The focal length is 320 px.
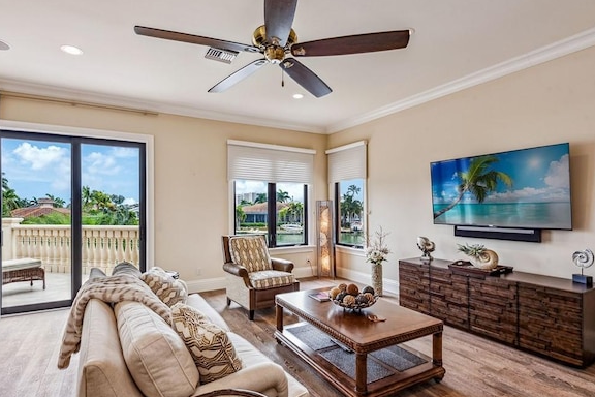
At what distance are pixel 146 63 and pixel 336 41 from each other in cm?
211

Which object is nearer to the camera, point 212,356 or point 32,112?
point 212,356

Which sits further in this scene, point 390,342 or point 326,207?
point 326,207

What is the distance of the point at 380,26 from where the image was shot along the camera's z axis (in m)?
2.66

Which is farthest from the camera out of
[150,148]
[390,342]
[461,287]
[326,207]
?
[326,207]

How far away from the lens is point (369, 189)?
17.0ft

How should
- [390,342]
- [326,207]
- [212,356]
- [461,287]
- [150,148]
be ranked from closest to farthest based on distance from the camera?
[212,356] → [390,342] → [461,287] → [150,148] → [326,207]

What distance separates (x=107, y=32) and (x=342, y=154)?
384 cm

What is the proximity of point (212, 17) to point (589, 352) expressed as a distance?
13.0 feet

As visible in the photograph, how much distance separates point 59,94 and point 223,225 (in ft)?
8.84

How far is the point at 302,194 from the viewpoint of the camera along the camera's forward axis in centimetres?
592

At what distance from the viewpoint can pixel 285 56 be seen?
8.19 ft

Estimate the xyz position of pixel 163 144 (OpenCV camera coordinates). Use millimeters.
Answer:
(-1922, -775, 4559)

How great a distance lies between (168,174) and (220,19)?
2.64 meters

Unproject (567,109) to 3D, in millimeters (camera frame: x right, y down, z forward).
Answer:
(2462, -813, 3022)

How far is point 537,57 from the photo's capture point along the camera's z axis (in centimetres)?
316

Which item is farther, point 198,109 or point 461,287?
point 198,109

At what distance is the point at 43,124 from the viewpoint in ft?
12.5

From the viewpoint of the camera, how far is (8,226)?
3740 millimetres

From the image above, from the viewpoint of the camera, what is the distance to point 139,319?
1.40m

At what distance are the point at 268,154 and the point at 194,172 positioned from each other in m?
1.25

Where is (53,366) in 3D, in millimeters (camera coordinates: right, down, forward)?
(-2003, 1376, 2533)

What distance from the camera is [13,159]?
12.4 feet
